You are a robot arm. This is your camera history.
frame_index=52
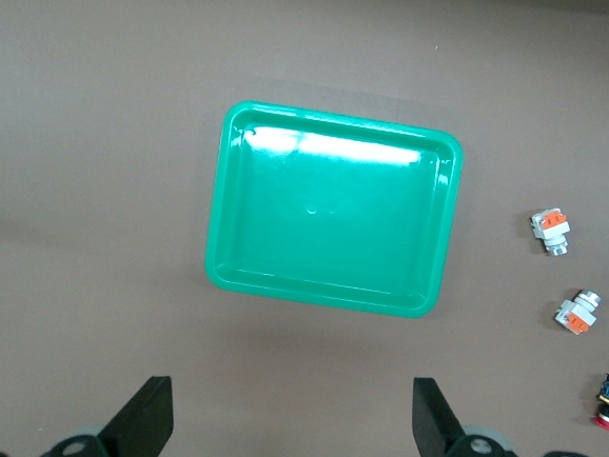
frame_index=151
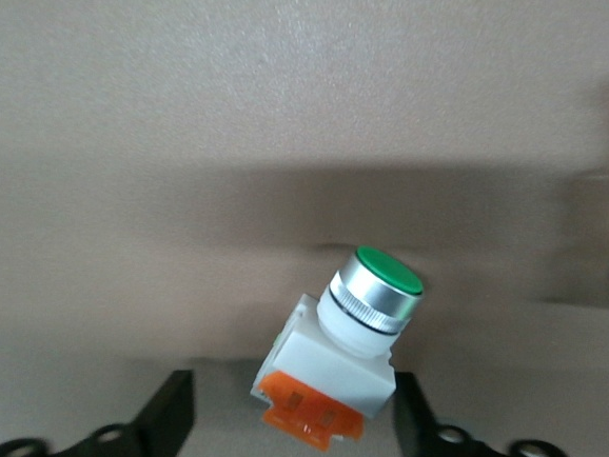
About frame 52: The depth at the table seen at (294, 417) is 62 cm.
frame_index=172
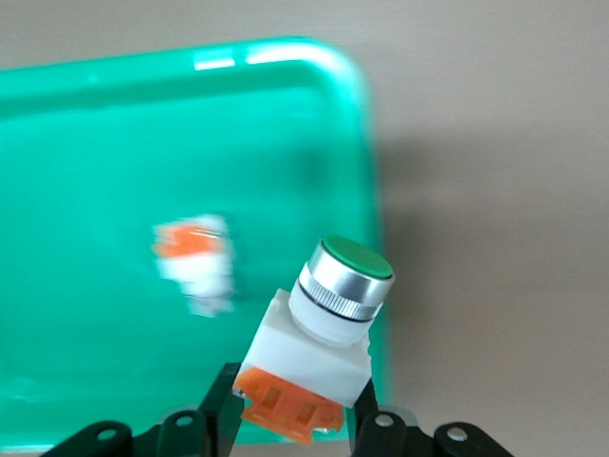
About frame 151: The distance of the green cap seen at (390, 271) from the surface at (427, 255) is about 2 cm.
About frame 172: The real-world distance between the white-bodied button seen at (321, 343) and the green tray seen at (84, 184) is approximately 22 cm.
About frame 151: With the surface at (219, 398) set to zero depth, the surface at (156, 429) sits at -4 cm.
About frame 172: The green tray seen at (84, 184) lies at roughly 27 cm from the camera.
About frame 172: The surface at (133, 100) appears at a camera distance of 25 cm.
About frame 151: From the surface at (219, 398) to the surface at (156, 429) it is 4 cm.
